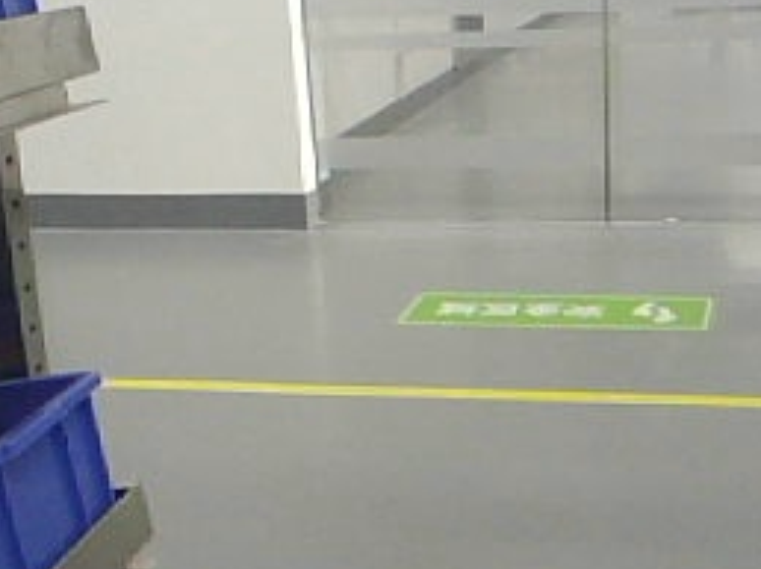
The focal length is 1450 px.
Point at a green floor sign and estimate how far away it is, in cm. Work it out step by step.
Pixel: (440, 308)
Opposite edges: (408, 309), (712, 314)
Span in the image = sqrt((712 - 408)**2 + (314 - 309)**2) = 304 px
Real span ~ 71.6 cm
Depth = focal length * real span / span in the image = 1450 * 71.6 / 304 = 341.5 cm
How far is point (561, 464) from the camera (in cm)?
255.4
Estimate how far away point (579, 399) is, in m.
2.858
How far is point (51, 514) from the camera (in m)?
1.529
